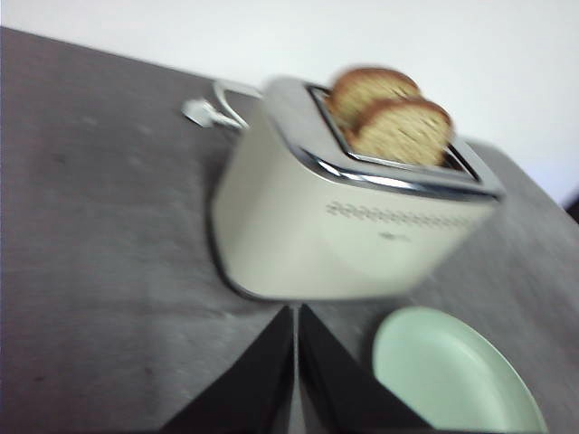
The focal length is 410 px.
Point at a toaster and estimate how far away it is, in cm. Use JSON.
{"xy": [344, 227], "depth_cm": 34.5}
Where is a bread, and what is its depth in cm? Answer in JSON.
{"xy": [400, 131], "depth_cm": 35.5}
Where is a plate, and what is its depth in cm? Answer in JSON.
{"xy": [452, 375], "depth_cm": 45.9}
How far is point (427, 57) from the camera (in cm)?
87.3
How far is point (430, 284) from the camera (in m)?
0.566
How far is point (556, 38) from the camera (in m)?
0.952
